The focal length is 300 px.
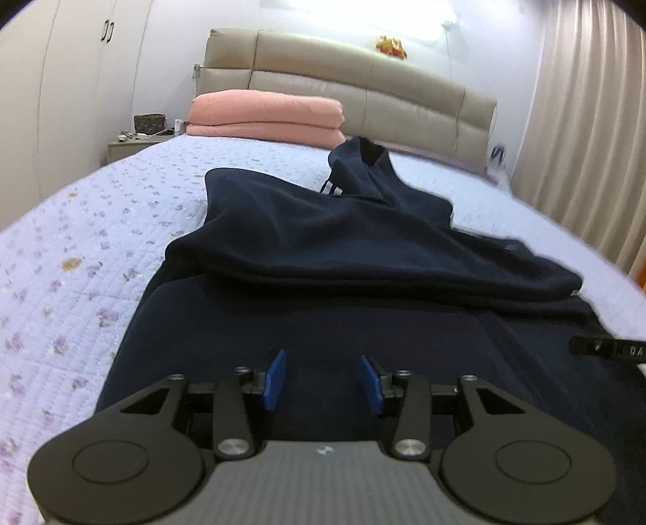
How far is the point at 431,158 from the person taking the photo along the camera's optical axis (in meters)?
1.651

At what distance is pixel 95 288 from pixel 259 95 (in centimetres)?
112.7

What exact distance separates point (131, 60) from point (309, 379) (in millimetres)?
2105

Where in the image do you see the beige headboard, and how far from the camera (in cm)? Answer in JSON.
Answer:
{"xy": [351, 77], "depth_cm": 143.6}

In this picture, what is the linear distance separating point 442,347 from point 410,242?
141 millimetres

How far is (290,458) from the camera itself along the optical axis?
58 millimetres

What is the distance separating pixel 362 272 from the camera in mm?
202

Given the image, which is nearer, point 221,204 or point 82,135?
point 221,204

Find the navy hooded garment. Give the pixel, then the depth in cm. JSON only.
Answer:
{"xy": [315, 250], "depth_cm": 23.1}

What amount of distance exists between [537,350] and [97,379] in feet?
0.961

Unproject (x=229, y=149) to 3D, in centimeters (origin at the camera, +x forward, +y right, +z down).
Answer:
(70.7, -24.1, -35.1)

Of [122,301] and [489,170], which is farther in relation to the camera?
[489,170]

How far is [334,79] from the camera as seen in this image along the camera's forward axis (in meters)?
1.435

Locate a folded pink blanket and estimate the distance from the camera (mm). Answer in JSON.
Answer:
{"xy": [267, 115], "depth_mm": 1004}

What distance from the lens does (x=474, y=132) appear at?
1684 mm

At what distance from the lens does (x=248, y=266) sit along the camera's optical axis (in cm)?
17.9

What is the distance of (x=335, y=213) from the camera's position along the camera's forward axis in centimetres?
27.3

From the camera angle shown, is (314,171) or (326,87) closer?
(314,171)

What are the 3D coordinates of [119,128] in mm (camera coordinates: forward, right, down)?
(1356, -1239, -956)

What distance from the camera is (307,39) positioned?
129.5 cm

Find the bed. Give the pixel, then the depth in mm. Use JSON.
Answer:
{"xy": [73, 242], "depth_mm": 204}
